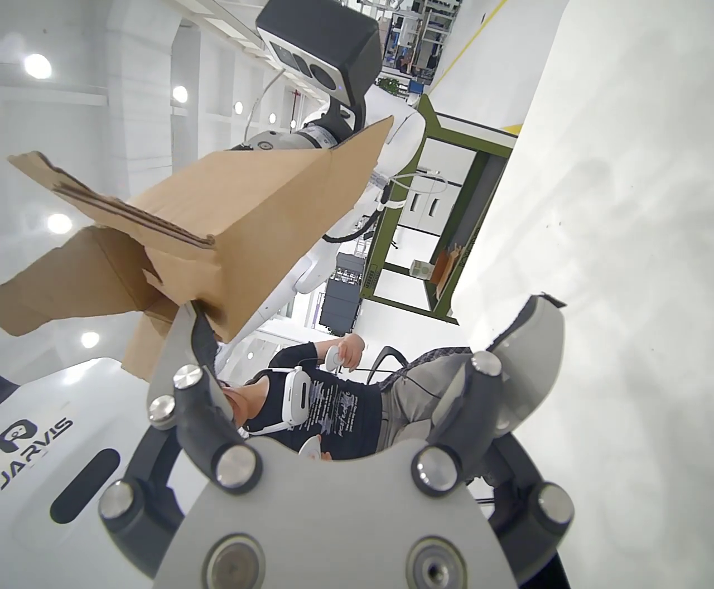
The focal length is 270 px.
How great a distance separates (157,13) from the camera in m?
3.336

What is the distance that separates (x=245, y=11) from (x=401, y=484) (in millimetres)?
6599

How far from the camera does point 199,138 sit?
184.25 inches

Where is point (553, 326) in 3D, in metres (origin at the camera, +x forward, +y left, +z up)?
(0.079, -0.065, -0.014)

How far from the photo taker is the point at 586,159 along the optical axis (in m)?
0.296

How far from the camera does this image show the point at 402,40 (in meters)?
4.278

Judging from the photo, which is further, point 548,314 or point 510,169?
point 510,169

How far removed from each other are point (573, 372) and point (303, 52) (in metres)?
0.361

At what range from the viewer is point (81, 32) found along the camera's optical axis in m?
2.834

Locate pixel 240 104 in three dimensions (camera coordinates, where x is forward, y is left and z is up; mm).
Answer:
(5198, 2022, 3524)

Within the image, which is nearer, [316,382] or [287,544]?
[287,544]

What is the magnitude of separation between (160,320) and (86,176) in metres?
4.844

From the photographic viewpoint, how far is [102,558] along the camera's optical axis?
0.670 feet

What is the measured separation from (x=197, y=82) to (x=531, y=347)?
18.551ft

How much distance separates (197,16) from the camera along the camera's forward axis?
148.94 inches

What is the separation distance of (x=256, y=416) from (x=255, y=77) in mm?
6550

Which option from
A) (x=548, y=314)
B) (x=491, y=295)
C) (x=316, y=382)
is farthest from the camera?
(x=316, y=382)

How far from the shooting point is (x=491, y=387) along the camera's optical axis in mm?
69

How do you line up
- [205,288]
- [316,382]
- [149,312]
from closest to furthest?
[205,288], [149,312], [316,382]

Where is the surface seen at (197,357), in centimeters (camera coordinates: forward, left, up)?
(9.4, 5.1, -2.7)

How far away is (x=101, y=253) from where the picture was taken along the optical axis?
5.32 inches

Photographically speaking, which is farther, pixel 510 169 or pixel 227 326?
pixel 510 169

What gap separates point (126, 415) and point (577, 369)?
1.583ft
